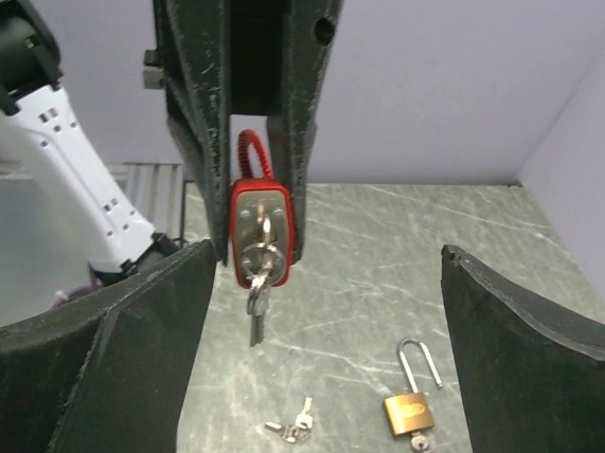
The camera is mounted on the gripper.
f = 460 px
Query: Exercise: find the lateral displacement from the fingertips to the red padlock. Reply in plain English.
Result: To line the gripper up with the red padlock, it needs to move 2.0 cm to the left.
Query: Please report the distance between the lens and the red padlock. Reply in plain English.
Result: The z-distance from the camera to the red padlock is 14.4 cm.
